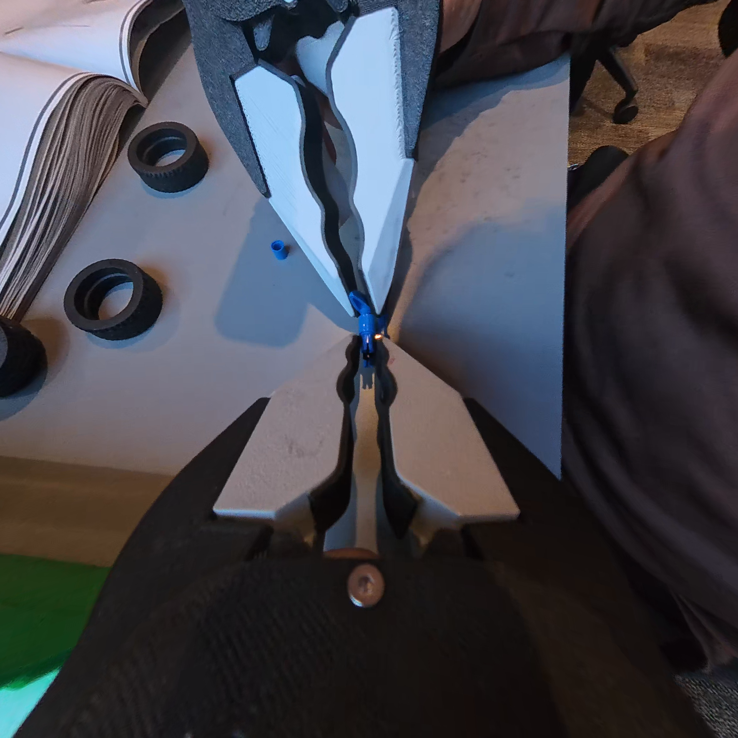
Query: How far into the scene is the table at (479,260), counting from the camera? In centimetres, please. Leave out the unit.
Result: 17.5
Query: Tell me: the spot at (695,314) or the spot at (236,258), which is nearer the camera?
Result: spot at (695,314)
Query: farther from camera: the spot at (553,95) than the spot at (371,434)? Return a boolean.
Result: True
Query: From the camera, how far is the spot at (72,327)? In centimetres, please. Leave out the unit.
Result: 17.0
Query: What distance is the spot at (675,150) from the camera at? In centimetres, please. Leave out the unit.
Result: 15.4
